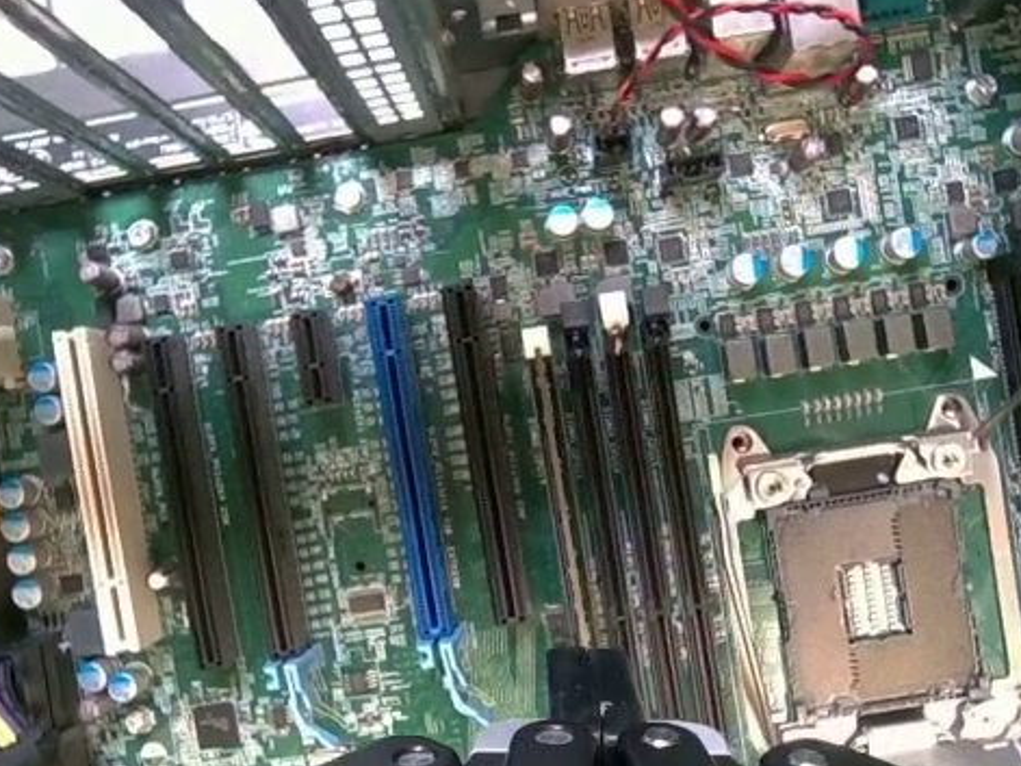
> the empty processor socket broader than 30 mm
(Y/N)
Y
> Camera distance of the empty processor socket? Answer in millimetres. Digits only.
227
> Guess how far the motherboard is from the lens. Answer in millimetres. Digits only.
234
